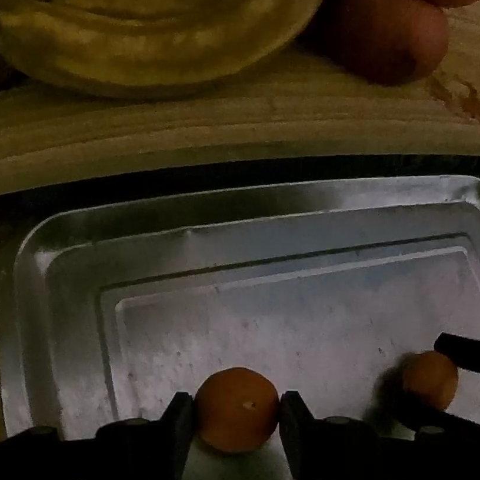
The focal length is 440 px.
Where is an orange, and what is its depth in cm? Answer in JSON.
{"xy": [237, 410], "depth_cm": 15.7}
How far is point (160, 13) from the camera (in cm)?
15.3
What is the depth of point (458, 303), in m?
0.223
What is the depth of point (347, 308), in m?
0.210
